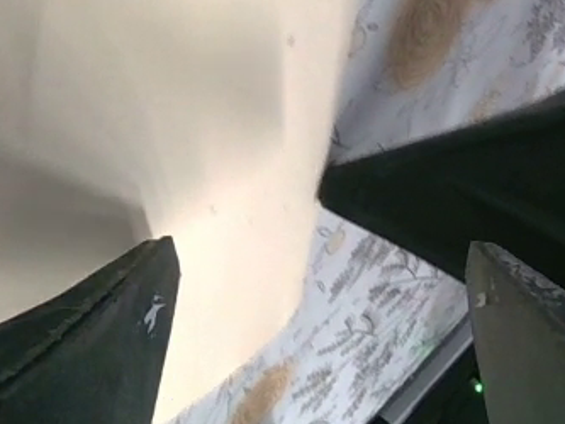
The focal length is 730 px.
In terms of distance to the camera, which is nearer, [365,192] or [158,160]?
[158,160]

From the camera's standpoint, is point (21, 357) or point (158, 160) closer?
point (21, 357)

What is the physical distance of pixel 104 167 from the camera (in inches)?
5.65

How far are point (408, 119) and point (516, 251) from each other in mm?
64

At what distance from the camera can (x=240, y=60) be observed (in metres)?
0.157

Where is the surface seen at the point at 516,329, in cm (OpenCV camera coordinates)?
(3.5, 1.8, 10.8)

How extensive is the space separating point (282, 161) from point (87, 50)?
75 millimetres

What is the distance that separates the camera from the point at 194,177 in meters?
0.166

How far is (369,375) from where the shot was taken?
34.6cm

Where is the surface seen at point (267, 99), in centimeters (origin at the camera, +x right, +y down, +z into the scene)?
(-0.3, -2.7, 17.2)

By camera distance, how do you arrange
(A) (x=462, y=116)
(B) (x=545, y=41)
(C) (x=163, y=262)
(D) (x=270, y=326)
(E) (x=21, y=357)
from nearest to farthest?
(E) (x=21, y=357) < (C) (x=163, y=262) < (D) (x=270, y=326) < (A) (x=462, y=116) < (B) (x=545, y=41)

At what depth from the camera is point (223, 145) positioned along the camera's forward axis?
16.8cm

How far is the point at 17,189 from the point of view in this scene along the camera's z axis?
13.2 centimetres

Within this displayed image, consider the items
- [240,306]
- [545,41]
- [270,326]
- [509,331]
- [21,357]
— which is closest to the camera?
[21,357]

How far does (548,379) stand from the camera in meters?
0.094

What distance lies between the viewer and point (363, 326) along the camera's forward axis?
307 millimetres

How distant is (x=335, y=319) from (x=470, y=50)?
0.111 metres

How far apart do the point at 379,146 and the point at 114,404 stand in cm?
14.3

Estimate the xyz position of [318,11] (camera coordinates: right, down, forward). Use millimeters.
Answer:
(9, -48, 170)

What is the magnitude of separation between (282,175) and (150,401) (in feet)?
0.262

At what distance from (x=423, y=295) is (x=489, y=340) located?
224 millimetres

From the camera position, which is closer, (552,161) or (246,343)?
(552,161)

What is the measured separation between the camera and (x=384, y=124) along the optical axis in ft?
0.745
